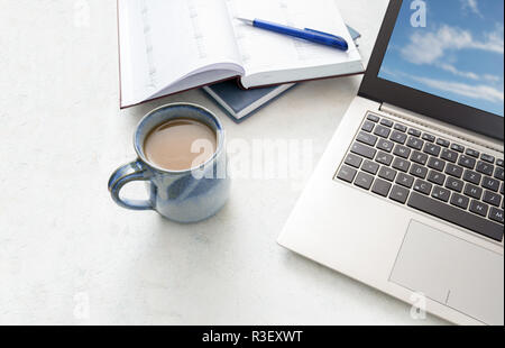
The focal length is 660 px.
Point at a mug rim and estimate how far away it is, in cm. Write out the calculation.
Location: (172, 106)
Edge pixels: (134, 144), (223, 130)
Size in pixels = √((223 − 134)² + (144 − 130)²) = 90 px
True size ≈ 8.8 cm
Distance from the camera = focal length × true size / size in pixels = 660 × 8.8 / 90 = 64.5 cm
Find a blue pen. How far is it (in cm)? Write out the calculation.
Location: (300, 33)
Edge pixels: (237, 18), (348, 45)
Size in pixels = √((348 − 237)² + (45 − 18)²) = 114 px
True size ≈ 13.9 cm
Distance from the camera = focal length × true size / size in pixels = 660 × 13.9 / 114 = 80.5 cm
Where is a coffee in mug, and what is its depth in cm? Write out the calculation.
Location: (181, 145)
Edge pixels: (144, 149), (217, 139)
Size in pixels = √((217 − 144)² + (149 − 139)²) = 74 px
True size ≈ 7.4 cm
Distance from the camera = focal length × true size / size in pixels = 660 × 7.4 / 74 = 66.0 cm
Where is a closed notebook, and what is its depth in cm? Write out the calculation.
Location: (251, 97)
Edge pixels: (221, 107), (360, 36)
Size in pixels = √((360 − 221)² + (107 − 36)²) = 156 px
True size ≈ 18.4 cm
Distance from the camera = focal length × true size / size in pixels = 660 × 18.4 / 156 = 77.8 cm
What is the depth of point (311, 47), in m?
0.804
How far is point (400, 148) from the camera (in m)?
0.732
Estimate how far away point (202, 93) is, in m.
0.803
